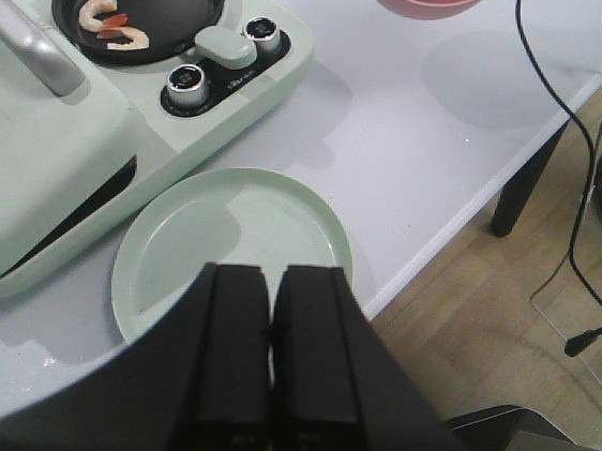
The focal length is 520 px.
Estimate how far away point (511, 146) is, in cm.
47.2
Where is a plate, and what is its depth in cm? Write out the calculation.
Location: (258, 218)
Edges: (114, 271), (334, 213)
Size in the image = √((334 − 114)² + (271 − 213)²) = 228 px
Actual size ≈ 17.7 cm
Distance from the camera = focal length × actual size ÷ size in the image = 520 × 17.7 ÷ 228 = 40.4 cm
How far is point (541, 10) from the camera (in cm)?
56.6
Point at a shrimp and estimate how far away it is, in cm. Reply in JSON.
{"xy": [99, 4], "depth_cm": 51.1}
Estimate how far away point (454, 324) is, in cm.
117.9
